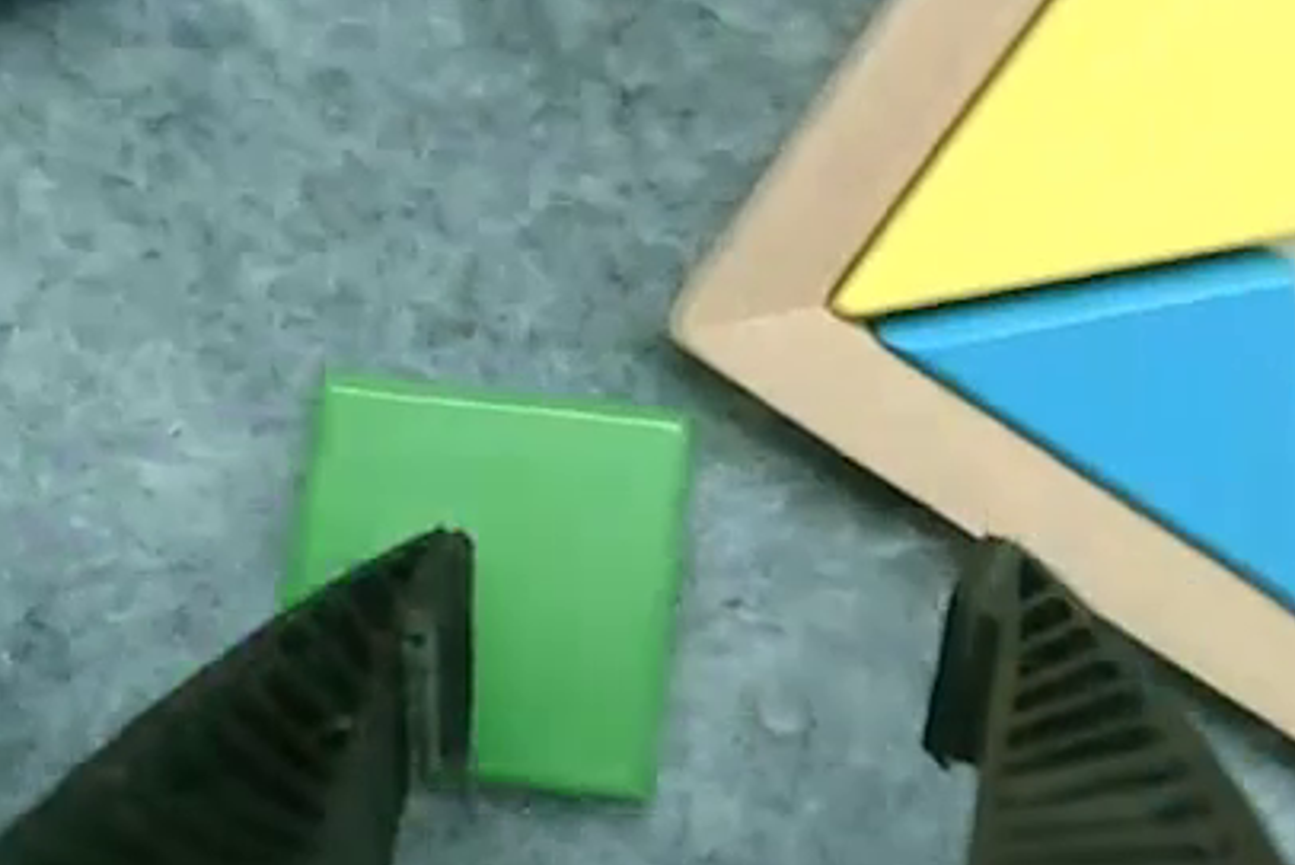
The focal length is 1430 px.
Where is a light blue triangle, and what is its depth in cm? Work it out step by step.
Location: (1153, 403)
Opposite edges: (1102, 484), (1252, 254)
Apparent size = √((1252 - 1102)² + (484 - 254)²) = 275 px
Actual size ≈ 2.5 cm
Distance from the camera = focal length × actual size / apparent size = 1430 × 2.5 / 275 = 13.0 cm
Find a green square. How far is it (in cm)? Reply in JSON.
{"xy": [502, 560], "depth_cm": 14.0}
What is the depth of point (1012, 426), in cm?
13.3
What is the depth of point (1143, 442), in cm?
13.1
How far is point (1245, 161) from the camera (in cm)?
12.5
